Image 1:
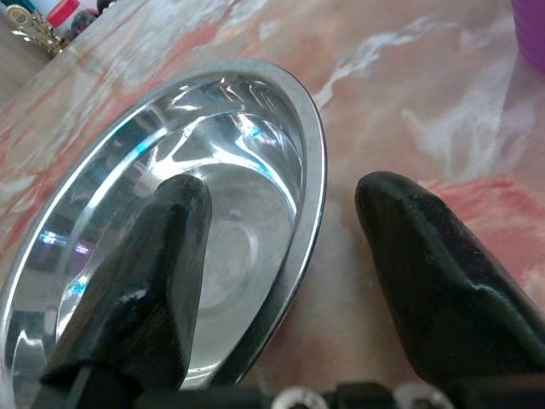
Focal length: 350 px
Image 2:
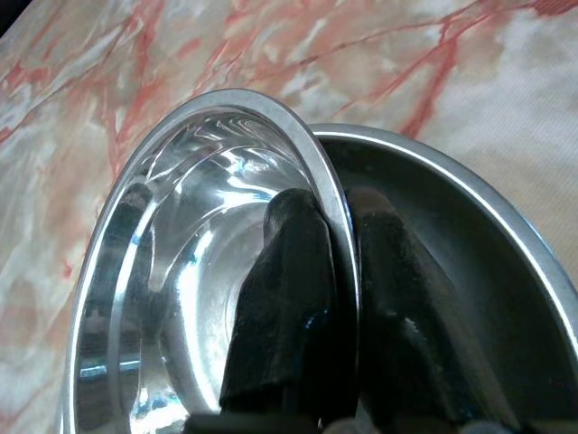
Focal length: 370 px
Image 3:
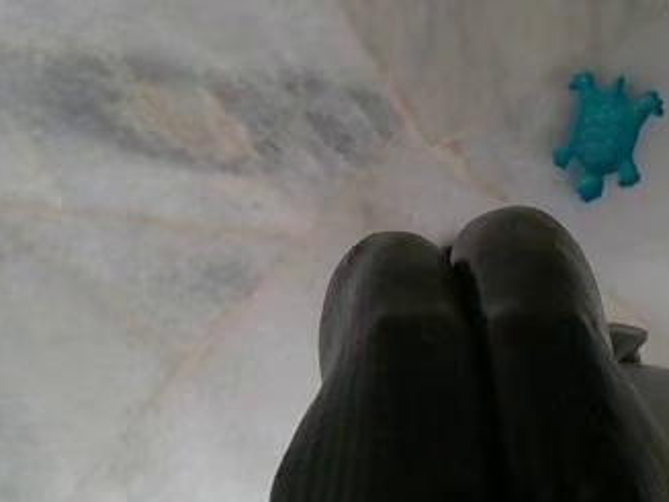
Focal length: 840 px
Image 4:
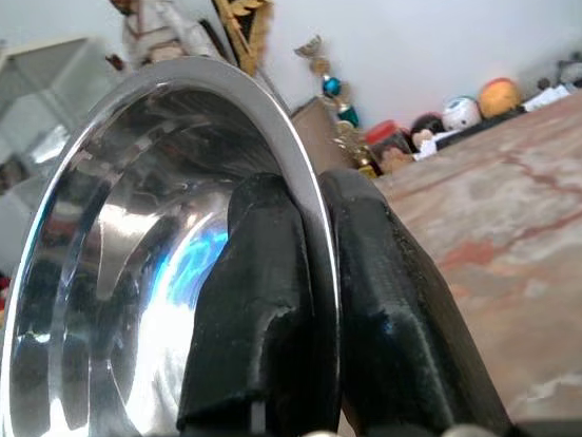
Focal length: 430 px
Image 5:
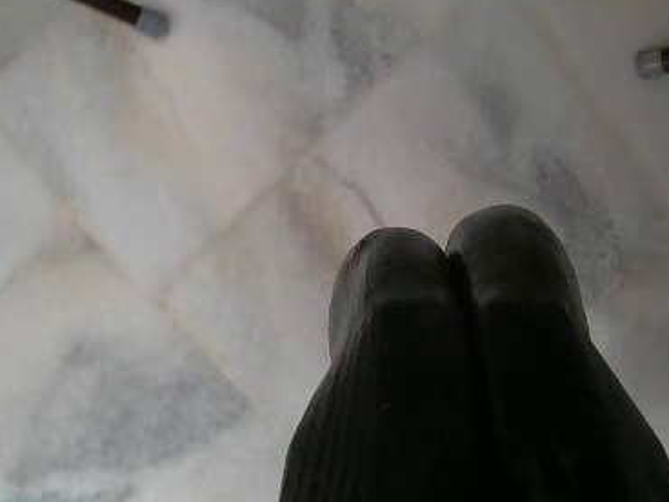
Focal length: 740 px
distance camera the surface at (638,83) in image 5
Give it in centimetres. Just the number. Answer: 65.0
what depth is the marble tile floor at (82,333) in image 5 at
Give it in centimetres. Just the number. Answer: 74.0
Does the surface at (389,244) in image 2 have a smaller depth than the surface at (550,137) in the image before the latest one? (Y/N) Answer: Y
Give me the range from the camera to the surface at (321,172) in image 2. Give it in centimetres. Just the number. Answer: 8.2
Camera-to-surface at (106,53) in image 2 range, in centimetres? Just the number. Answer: 38.7
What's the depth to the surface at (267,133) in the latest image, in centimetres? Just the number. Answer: 71.3
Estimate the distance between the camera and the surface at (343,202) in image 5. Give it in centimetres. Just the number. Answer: 69.6
